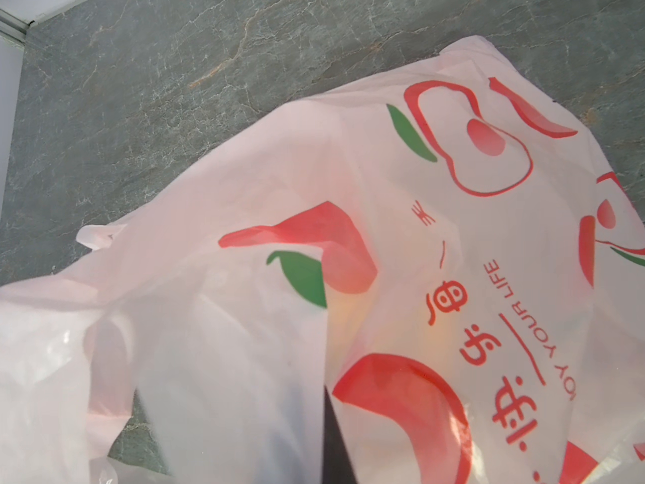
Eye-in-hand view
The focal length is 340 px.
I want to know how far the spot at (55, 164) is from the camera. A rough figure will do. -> Estimated at 49 cm.
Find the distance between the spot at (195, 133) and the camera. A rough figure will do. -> 39 cm.
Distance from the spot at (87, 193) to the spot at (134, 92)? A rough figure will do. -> Best guess: 15 cm.
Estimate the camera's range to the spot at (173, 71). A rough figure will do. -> Estimated at 42 cm.
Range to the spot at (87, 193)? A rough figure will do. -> Approximately 46 cm.
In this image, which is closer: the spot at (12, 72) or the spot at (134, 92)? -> The spot at (134, 92) is nearer the lens.
